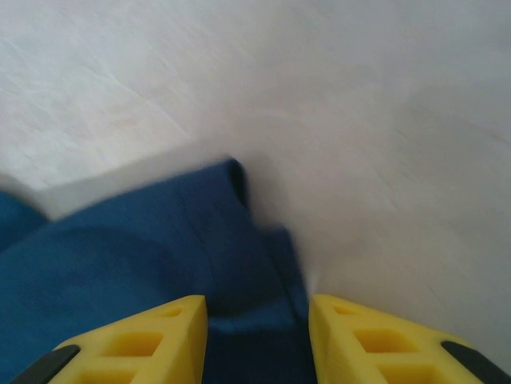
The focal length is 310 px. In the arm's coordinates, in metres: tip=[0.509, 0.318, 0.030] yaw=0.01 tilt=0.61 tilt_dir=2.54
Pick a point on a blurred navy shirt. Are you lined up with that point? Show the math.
Blurred navy shirt: pixel (152, 247)
Going straight down, the gripper lands at: (259, 309)
Gap right in the picture ≈ -0.042 m
Gap up in the picture ≈ 0.013 m
Picture right, in the arm's axes = (cos(yaw), sin(yaw)) = (cos(0.01), sin(0.01)) = (1.000, 0.010)
Picture up, in the arm's axes = (-sin(yaw), cos(yaw)) = (-0.010, 1.000)
Move = gap right × picture right + gap up × picture up = -0.042 × (1.000, 0.010) + 0.013 × (-0.010, 1.000) = (-0.042, 0.013) m
Target = tip + move = (0.509, 0.318) + (-0.042, 0.013) = (0.467, 0.331) m
Distance to move = √((-0.042)² + 0.013²) = 0.044 m
Lined up (within 0.02 m)? 0.044 ≥ 0.02, so no
